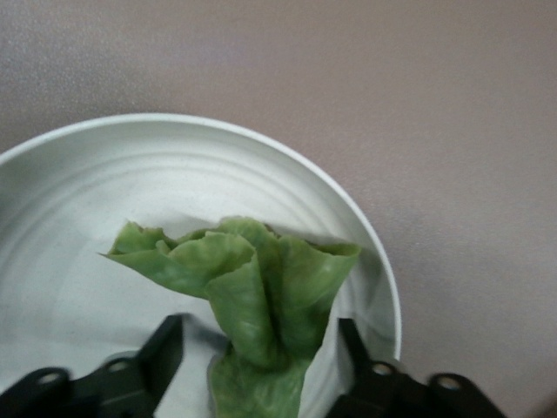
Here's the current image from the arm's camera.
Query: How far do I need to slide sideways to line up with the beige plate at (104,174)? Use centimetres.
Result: My estimate is 6.2 centimetres to the left.
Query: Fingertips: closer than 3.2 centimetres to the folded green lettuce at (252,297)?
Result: No
